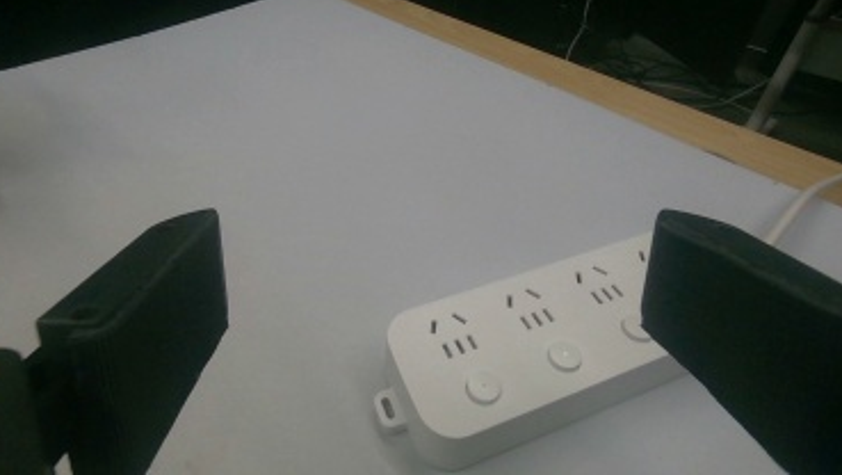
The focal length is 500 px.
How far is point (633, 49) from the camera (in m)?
2.42
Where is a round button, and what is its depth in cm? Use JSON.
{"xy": [562, 352], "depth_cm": 22.5}
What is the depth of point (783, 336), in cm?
6.7
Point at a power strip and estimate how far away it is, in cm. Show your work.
Position in the image: (525, 352)
Opposite edges: (499, 282), (548, 429)
Apparent size = √((548 − 499)² + (429 − 282)²) = 155 px
True size ≈ 7.1 cm
Distance = focal length × true size / apparent size = 500 × 7.1 / 155 = 22.9 cm
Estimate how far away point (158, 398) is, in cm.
6.9
